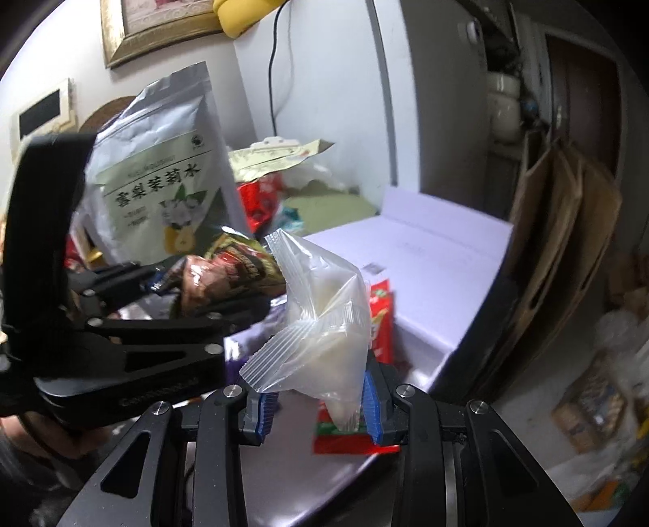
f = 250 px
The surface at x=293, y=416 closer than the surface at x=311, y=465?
no
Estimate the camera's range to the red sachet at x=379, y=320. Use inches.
about 7.1 in
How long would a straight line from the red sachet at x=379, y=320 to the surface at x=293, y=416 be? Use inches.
about 4.5 in
